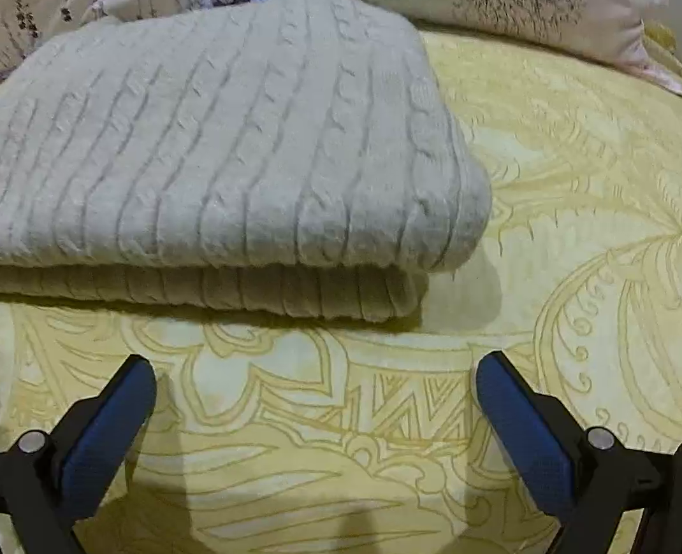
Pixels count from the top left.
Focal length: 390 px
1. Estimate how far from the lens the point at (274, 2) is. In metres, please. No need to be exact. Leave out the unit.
0.19
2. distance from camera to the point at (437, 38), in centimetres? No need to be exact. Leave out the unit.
27
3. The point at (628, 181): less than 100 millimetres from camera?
no
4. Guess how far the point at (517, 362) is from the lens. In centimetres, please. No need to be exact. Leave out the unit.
12
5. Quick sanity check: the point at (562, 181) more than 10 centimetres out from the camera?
yes
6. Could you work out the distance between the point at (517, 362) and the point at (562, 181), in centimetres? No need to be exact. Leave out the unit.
11
